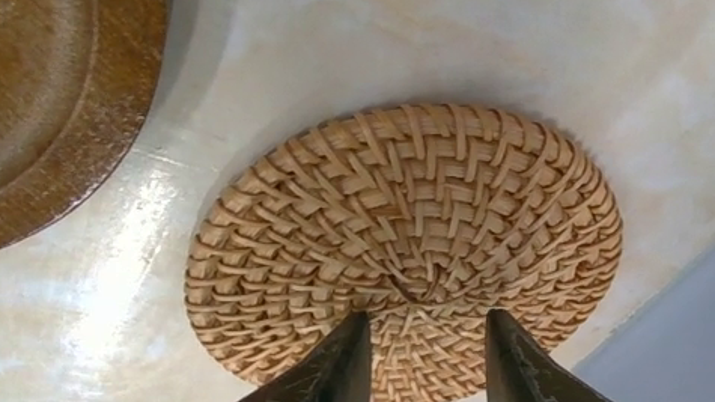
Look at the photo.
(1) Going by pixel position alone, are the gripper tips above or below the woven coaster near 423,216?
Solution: The gripper tips appear below the woven coaster near 423,216 in the picture.
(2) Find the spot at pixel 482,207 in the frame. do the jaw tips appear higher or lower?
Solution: In the frame, the jaw tips appear lower than the spot at pixel 482,207.
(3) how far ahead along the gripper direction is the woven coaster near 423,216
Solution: Something like 0.7 centimetres.
